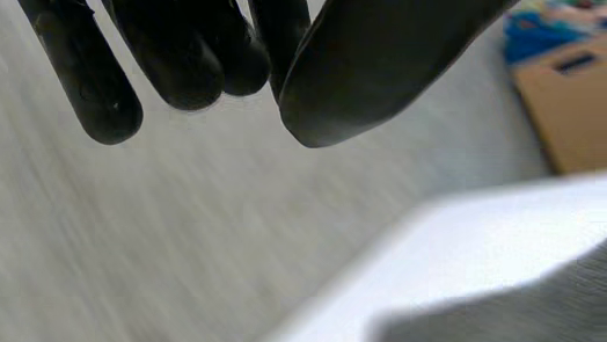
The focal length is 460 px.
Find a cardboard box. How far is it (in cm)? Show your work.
Pixel: (573, 100)
Edge pixels: (562, 46), (577, 172)
Span in the image = √((577 − 562)² + (172 − 46)²) = 127 px
Physical span ≈ 31.6 cm
Depth = focal length × physical span / span in the image = 460 × 31.6 / 127 = 114.5 cm
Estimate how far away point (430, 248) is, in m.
0.729
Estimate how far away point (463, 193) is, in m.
1.014
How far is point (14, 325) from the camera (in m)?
0.505
